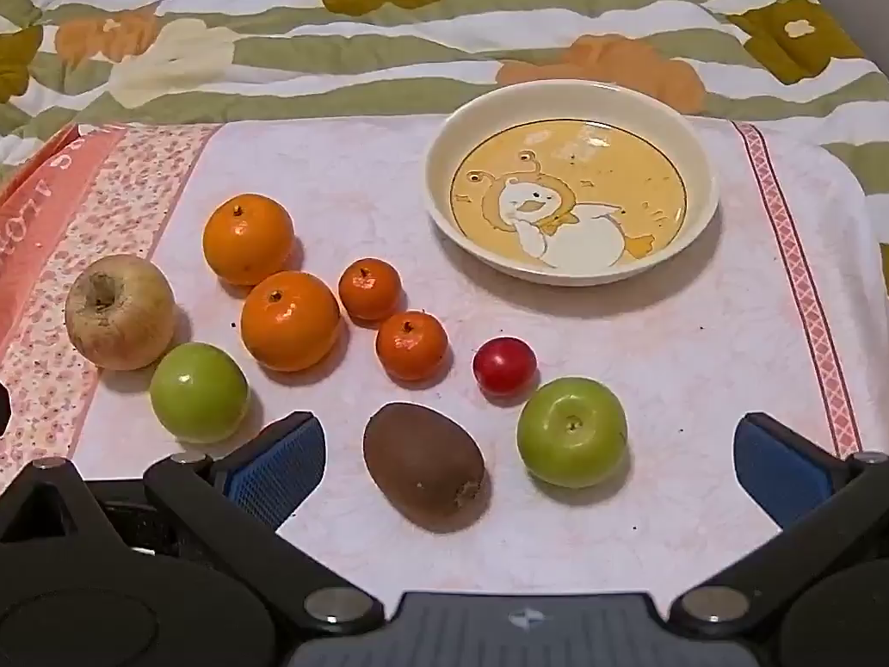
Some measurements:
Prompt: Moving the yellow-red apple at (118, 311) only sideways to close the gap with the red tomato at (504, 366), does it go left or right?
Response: right

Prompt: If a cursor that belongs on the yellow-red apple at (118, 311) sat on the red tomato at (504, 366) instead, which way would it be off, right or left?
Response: right

